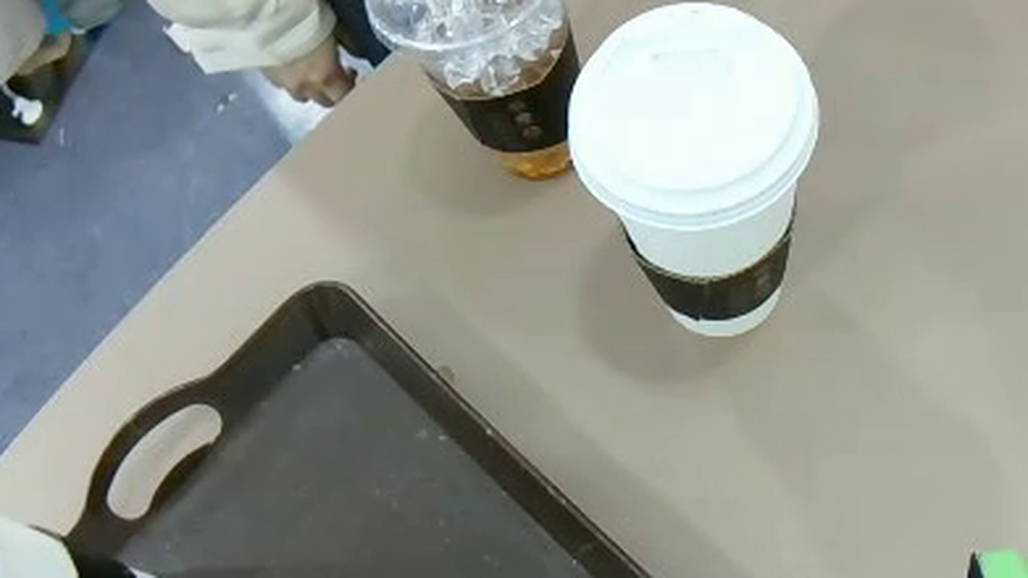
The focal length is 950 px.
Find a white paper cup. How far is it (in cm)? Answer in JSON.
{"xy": [698, 95], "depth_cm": 32.7}
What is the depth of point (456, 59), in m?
0.399
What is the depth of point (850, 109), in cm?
49.8
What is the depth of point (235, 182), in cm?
166.5
